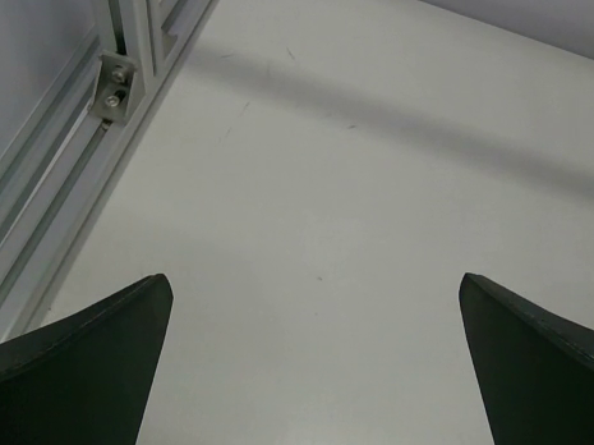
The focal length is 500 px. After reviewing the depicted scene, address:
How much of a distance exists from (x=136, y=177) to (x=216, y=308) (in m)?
0.15

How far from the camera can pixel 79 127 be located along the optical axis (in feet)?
1.45

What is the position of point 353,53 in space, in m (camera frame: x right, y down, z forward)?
(0.067, -0.202, 0.599)

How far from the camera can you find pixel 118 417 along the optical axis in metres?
0.11

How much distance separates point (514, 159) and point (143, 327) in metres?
0.53

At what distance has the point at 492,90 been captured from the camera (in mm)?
611

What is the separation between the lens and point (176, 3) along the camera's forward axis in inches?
21.10

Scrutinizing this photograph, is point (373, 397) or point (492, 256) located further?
point (492, 256)

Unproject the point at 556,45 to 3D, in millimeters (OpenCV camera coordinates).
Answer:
(373, -255, 702)

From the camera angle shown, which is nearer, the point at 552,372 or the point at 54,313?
the point at 552,372

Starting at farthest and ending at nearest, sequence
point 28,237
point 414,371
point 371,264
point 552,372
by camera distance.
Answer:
point 371,264
point 414,371
point 28,237
point 552,372

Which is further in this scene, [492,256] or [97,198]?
[492,256]

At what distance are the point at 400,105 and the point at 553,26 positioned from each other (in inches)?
11.84

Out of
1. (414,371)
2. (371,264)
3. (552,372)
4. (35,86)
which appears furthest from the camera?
(35,86)

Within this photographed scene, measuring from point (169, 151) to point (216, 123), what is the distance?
5.8cm

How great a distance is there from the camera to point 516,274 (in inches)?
19.09

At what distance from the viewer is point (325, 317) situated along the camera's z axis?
0.43 m

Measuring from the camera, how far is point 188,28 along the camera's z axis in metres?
0.53

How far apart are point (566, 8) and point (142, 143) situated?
22.90 inches

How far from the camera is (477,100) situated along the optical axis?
1.958 ft

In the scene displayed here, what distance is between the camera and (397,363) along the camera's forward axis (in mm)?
421

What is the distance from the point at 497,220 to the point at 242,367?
30.1cm

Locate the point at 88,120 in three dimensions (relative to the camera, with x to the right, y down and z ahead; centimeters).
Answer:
(-18.1, -8.8, 44.3)
